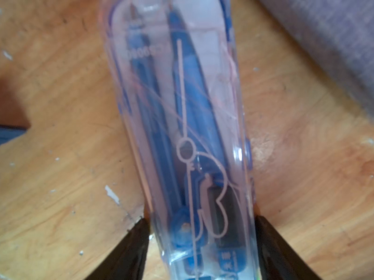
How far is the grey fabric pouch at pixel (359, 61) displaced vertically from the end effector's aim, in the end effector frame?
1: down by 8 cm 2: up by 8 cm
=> 2
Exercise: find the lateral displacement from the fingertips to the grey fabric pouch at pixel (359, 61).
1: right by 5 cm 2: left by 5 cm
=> 1
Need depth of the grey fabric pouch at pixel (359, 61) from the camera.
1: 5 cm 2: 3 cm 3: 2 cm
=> 1
